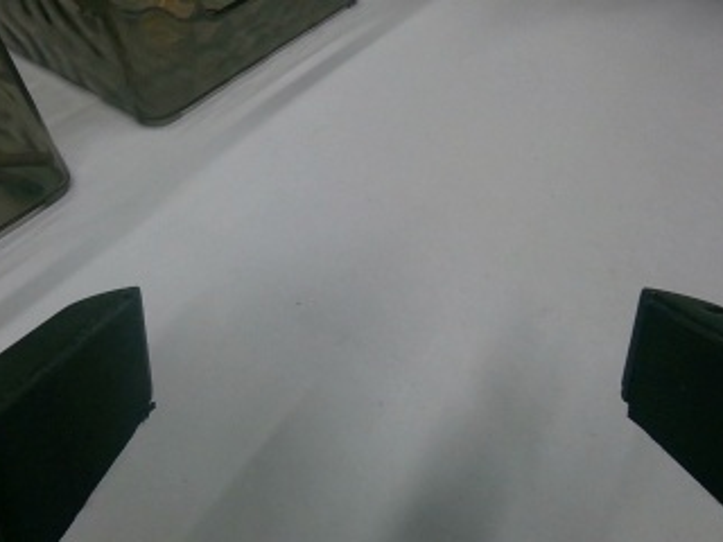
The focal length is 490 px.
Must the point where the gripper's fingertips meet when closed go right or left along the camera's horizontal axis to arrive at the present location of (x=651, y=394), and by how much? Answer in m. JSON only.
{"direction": "right", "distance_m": 0.043}

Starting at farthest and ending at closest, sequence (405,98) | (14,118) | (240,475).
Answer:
(405,98)
(14,118)
(240,475)

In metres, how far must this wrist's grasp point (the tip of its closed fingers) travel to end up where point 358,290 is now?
0.044

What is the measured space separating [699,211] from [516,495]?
5.39 inches

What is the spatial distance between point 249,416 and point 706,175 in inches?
7.90

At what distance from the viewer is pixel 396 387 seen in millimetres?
139

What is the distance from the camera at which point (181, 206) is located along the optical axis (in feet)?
0.568

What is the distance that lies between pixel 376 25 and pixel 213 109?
106 mm

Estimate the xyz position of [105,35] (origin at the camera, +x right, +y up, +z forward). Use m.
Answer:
(-0.092, 0.084, 0.170)

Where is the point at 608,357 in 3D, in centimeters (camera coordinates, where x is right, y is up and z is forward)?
(7.4, -2.6, 15.0)

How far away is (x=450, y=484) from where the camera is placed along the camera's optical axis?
0.125 meters

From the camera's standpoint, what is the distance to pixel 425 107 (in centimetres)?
21.8

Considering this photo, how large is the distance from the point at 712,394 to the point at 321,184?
140 millimetres

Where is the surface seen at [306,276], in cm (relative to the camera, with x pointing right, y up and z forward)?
(-1.8, -0.2, 15.9)

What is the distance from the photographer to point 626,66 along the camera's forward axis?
0.250m

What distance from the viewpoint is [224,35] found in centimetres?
19.8

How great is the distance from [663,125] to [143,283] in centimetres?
22.5

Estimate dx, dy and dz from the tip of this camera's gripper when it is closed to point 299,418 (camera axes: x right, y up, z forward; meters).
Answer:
(-0.022, -0.032, 0.018)

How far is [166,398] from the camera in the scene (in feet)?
0.432

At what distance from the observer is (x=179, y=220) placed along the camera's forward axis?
0.555 ft

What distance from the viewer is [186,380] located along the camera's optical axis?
13.5 centimetres

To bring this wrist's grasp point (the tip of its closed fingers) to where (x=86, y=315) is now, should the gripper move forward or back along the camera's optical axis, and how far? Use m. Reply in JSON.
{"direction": "back", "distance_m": 0.042}

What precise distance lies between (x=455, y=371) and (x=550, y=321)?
37 millimetres

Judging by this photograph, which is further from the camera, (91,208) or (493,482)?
(91,208)

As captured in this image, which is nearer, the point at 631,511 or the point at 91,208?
the point at 631,511

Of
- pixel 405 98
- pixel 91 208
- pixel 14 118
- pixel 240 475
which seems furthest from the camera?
pixel 405 98
